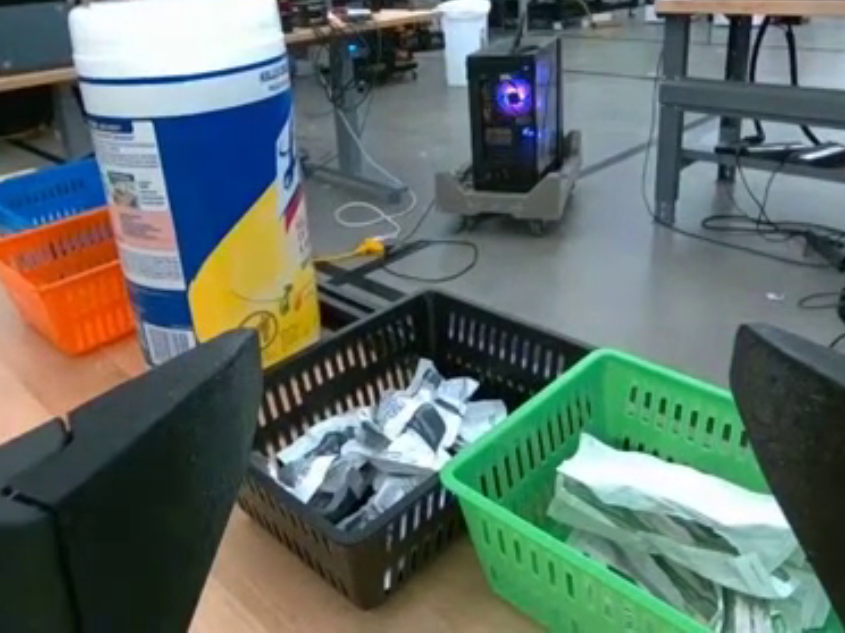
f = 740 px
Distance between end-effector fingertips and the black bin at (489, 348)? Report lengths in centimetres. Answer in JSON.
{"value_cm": 27.2}
